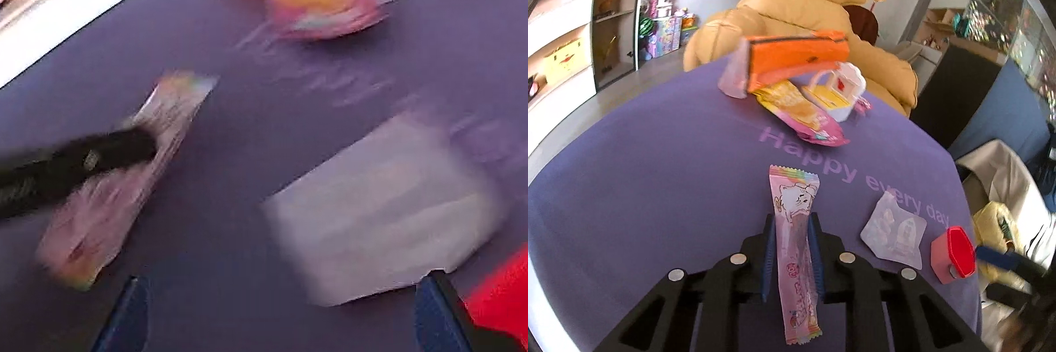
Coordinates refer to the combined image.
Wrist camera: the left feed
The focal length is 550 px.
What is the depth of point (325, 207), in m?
0.228
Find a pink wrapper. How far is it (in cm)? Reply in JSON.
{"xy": [103, 216], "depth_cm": 25.0}
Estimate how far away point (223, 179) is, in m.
0.261
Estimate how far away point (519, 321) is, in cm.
15.2
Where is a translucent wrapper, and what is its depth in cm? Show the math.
Position in the image: (387, 216)
Endpoints: (299, 274), (470, 161)
Size in pixels = sqrt((470 - 299)^2 + (274 - 161)^2) = 205 px
Physical size: about 8.4 cm
Depth = focal length * physical size / size in pixels = 550 * 8.4 / 205 = 22.5 cm
